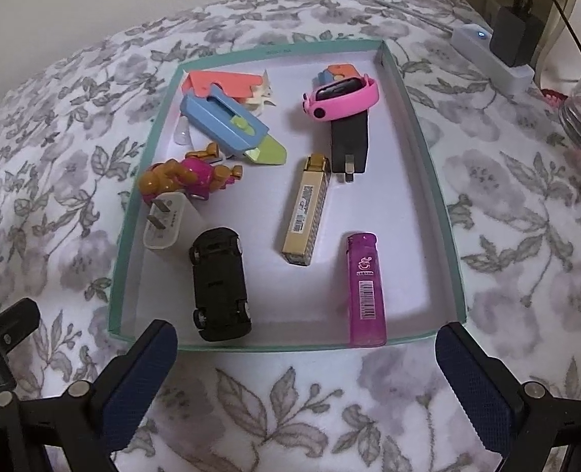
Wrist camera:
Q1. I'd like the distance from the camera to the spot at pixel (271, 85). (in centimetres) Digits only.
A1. 30.3

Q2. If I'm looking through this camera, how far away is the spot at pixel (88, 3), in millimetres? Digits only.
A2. 405

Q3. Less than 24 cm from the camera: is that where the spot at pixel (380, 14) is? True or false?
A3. False

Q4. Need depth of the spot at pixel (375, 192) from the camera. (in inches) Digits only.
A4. 9.2

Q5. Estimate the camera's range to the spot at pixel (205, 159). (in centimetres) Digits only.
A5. 22.7

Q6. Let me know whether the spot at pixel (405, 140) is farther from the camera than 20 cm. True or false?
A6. True

